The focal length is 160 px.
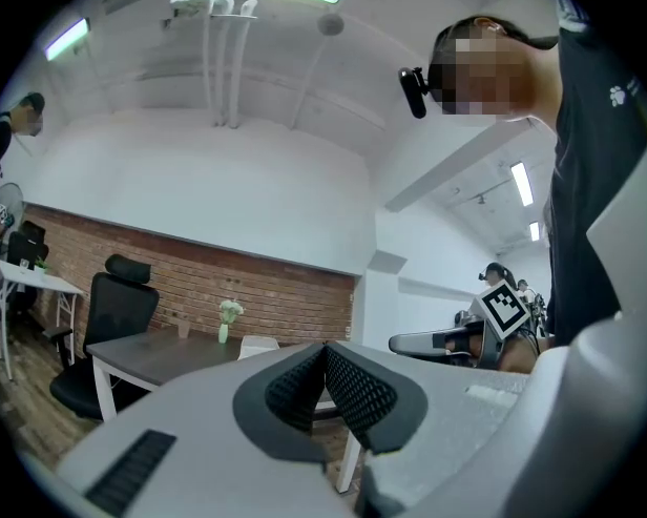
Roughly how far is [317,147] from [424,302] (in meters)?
2.509

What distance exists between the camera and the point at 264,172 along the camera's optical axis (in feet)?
4.568

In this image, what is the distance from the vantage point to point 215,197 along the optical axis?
1.169m

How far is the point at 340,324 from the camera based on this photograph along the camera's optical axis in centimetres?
144.5

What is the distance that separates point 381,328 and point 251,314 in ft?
3.796

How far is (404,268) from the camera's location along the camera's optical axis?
1718 mm

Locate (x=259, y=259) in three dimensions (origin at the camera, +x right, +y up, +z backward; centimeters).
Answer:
(-55.2, 0.0, -132.4)

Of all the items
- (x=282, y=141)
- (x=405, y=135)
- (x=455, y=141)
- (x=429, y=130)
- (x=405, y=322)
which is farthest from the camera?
(x=405, y=322)

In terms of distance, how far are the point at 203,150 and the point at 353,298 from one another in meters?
2.173

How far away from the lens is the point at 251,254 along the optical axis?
122.8cm

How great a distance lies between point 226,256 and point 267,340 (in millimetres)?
770

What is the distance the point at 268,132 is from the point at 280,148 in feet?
1.053

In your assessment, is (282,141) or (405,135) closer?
(405,135)

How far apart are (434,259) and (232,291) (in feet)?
8.188

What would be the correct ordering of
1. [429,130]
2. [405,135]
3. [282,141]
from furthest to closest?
[282,141] > [405,135] > [429,130]

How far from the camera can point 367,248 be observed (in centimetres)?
149.4

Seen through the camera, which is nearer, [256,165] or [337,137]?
[256,165]

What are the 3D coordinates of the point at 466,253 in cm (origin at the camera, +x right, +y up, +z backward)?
(289.9, 10.8, -254.4)

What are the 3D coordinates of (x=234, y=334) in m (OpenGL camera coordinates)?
(-0.705, -0.599, -1.097)

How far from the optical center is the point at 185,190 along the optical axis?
1072mm

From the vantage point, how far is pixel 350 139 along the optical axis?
1.811 meters

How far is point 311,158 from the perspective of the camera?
1660 millimetres

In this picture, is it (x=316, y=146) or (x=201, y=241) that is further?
(x=316, y=146)
